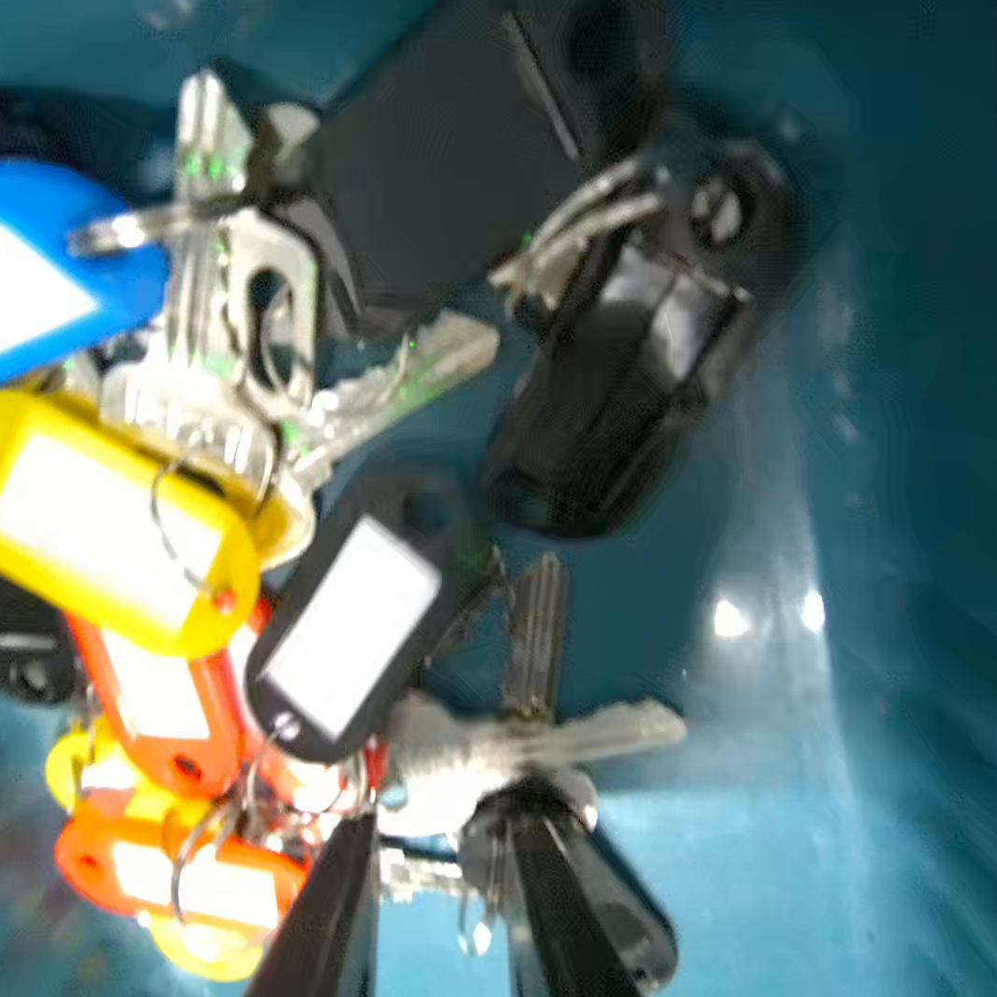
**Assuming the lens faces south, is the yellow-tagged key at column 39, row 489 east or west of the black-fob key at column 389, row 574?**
east

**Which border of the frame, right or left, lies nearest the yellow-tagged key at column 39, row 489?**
left

